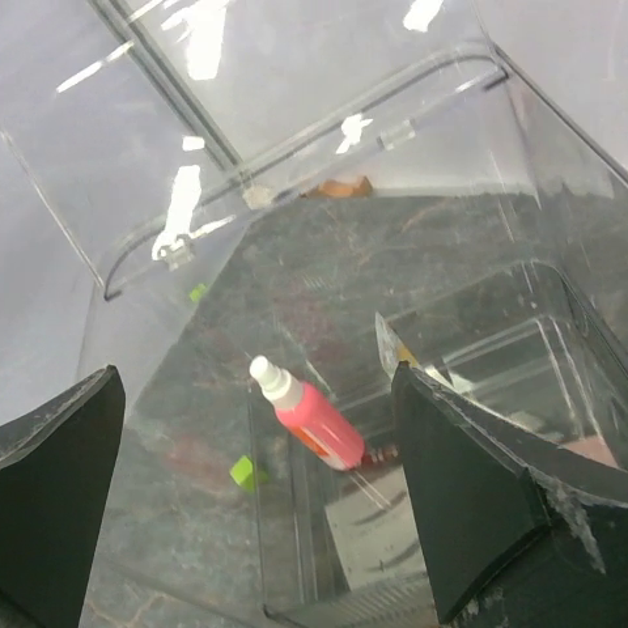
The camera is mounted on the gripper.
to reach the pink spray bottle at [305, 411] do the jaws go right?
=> Yep
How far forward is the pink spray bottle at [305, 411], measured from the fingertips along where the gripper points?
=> 10.3 centimetres forward.
